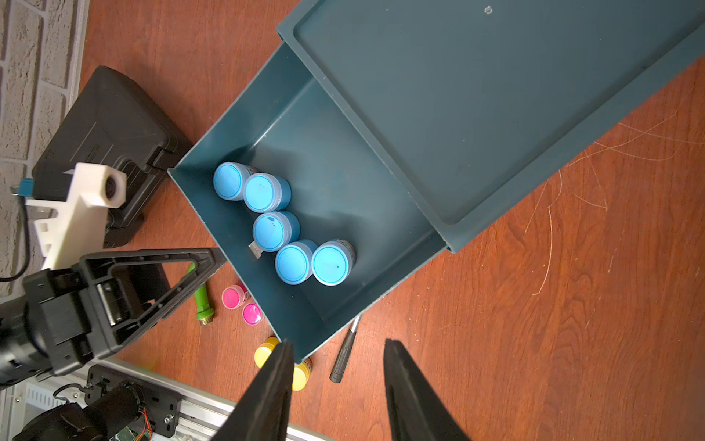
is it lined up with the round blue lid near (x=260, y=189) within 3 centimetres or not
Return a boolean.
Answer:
false
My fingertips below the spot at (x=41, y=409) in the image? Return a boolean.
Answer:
false
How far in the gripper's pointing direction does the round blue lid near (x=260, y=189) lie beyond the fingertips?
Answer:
roughly 17.9 centimetres
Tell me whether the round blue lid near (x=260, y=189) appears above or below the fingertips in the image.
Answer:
above
